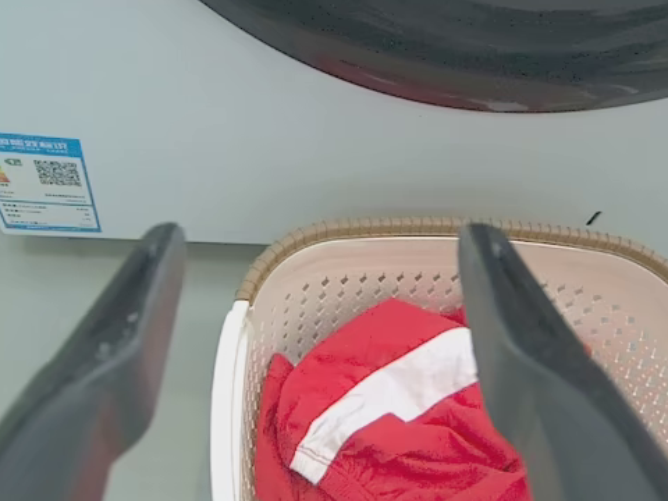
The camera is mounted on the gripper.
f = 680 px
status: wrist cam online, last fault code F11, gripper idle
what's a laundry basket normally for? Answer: It's used to hold and carry clothes before or after washing.
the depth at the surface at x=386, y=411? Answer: 0.409 meters
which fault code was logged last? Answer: F11
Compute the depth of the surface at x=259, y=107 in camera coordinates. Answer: 0.388 meters
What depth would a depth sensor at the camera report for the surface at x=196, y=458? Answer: 0.459 meters
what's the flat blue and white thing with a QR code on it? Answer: It's a printed label stuck on the white surface.
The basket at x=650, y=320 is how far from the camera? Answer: 0.438 meters
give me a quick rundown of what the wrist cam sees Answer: Two dark gripper fingers are over a pale basket with a woven-look rim, which holds red fabric with a white stripe. Behind it is a white panel with a blue and white label on the left and a dark, glossy curved part at the top.
